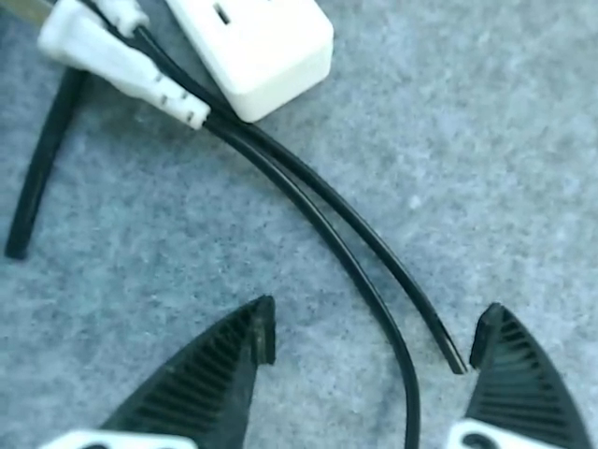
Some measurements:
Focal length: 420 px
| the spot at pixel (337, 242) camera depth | 12.2 cm |
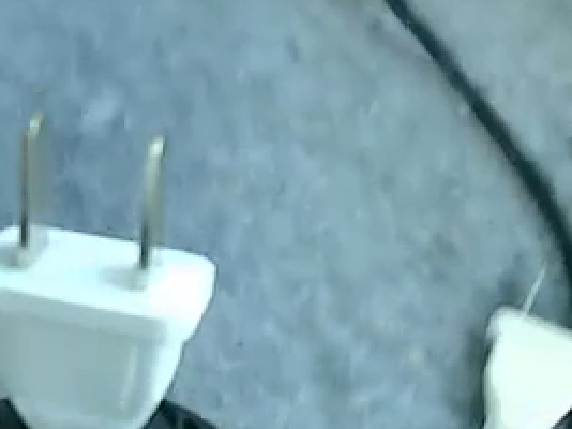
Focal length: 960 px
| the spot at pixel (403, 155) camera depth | 23.0 cm |
